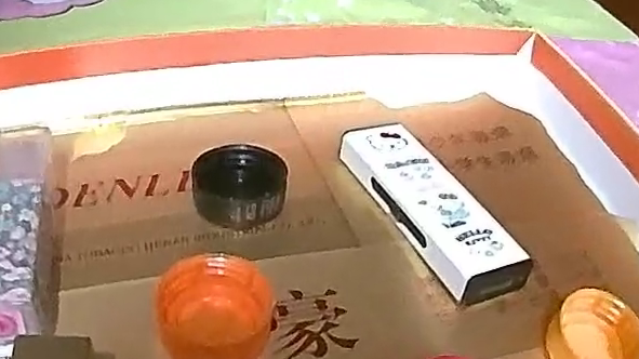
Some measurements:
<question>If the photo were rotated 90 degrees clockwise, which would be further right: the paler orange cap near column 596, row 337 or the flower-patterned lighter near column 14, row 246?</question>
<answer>The flower-patterned lighter.</answer>
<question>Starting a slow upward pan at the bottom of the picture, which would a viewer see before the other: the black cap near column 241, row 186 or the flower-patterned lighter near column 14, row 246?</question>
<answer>The flower-patterned lighter.</answer>
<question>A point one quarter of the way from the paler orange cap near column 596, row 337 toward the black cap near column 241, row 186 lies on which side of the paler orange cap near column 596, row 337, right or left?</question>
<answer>Left.</answer>
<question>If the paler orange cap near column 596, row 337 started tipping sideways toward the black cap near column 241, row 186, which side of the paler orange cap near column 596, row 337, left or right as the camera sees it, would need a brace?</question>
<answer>Left.</answer>
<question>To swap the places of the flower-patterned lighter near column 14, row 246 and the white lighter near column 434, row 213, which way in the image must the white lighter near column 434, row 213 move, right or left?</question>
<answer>Left.</answer>
